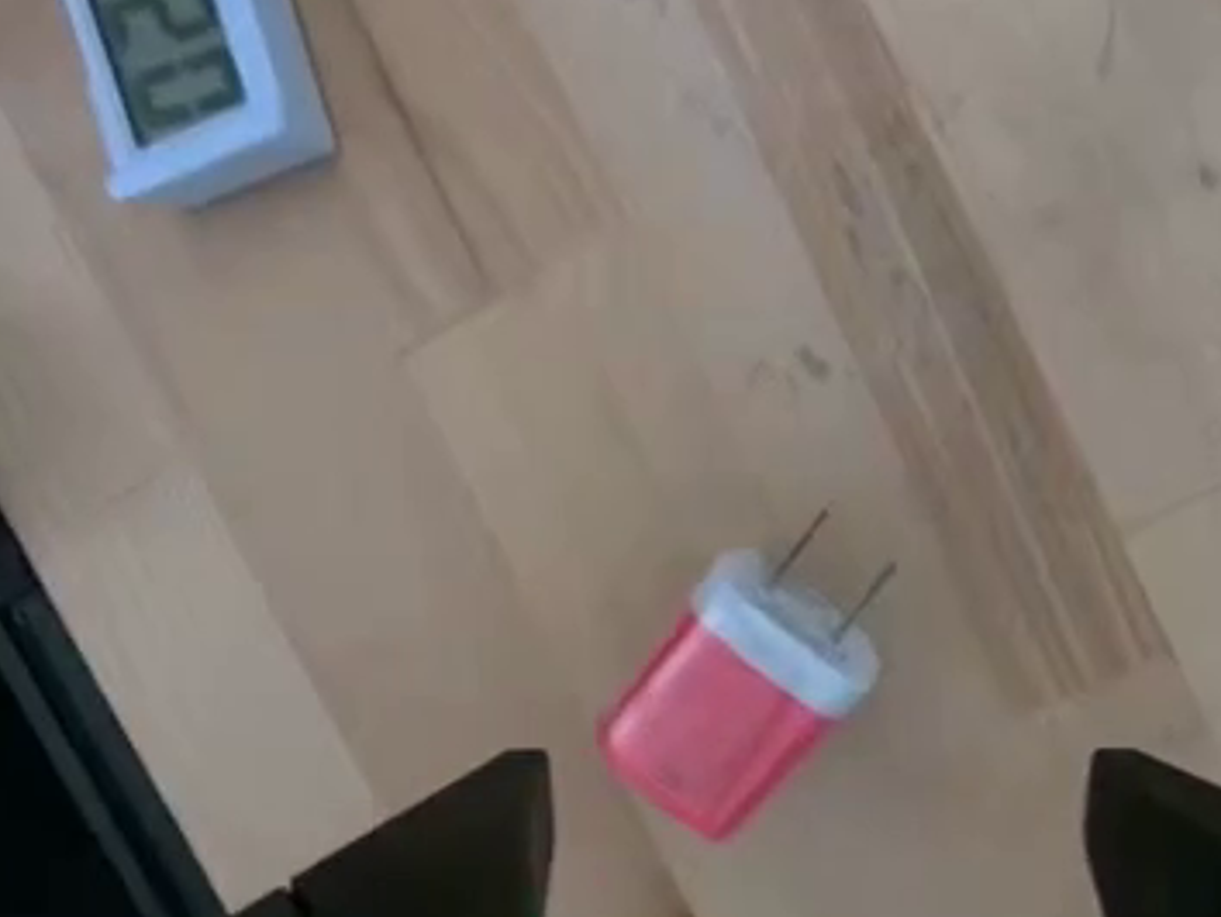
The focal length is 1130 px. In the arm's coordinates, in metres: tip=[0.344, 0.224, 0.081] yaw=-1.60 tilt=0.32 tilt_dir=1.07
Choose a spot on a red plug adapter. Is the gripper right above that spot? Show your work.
Red plug adapter: at (760, 670)
Where the gripper would land: (910, 626)
Gap right in the picture ≈ -0.017 m
Gap up in the picture ≈ -0.001 m
Picture right, in the arm's axes = (cos(yaw), sin(yaw)) = (cos(-1.60), sin(-1.60)) = (-0.029, -1.000)
Picture up, in the arm's axes = (-sin(yaw), cos(yaw)) = (1.000, -0.029)
Move = gap right × picture right + gap up × picture up = -0.017 × (-0.029, -1.000) + (-0.001) × (1.000, -0.029) = (-0.001, 0.017) m
New position = tip + move = (0.344, 0.224) + (-0.001, 0.017) = (0.343, 0.241) m
Length of the move = √((-0.001)² + 0.017²) = 0.017 m
Lined up (within 0.02 m)? 0.017 < 0.02, so yes
